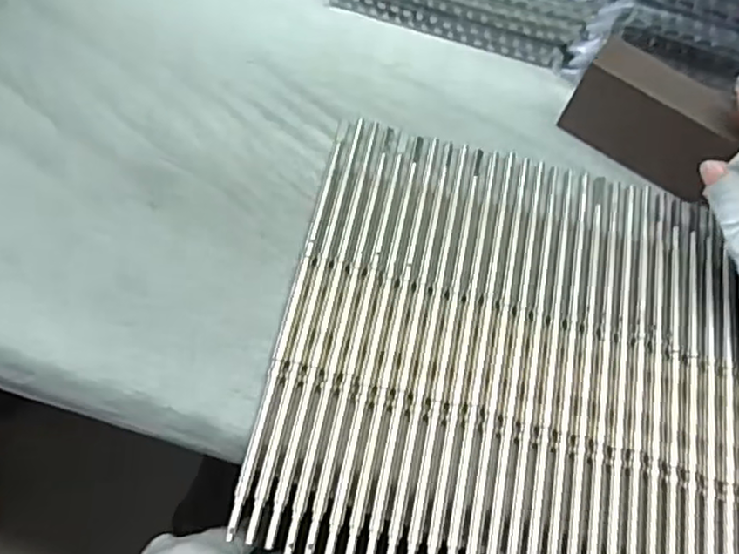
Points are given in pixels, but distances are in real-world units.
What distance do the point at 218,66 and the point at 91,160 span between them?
109mm

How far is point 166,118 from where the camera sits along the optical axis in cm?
44.0

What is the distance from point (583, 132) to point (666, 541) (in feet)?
0.830

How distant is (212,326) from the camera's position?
38.4 centimetres

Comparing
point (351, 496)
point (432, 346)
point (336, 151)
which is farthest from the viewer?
point (336, 151)

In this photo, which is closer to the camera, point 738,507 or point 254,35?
point 738,507

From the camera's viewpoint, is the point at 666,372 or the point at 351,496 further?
the point at 666,372

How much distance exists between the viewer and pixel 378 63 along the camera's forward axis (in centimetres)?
46.9

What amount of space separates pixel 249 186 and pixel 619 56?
9.35 inches

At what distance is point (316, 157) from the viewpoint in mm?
432

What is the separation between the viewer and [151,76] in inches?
17.76

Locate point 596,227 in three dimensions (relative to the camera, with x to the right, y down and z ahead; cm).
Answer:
(14.1, -3.1, 42.9)

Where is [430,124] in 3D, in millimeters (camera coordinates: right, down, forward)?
(40, -102, 451)

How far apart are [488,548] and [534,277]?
15.6 centimetres

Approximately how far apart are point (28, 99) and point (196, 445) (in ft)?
0.820

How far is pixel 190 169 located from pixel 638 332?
0.289 meters

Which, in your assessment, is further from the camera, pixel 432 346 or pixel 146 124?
pixel 146 124

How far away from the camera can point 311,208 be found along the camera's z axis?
1.357ft

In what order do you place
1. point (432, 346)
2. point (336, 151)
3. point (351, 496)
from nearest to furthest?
point (351, 496) < point (432, 346) < point (336, 151)

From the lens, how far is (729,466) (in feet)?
1.220

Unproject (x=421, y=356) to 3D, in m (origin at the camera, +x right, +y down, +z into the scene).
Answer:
(0.029, 0.044, 0.379)

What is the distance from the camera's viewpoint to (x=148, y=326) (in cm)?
38.1

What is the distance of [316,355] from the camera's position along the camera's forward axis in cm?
37.3
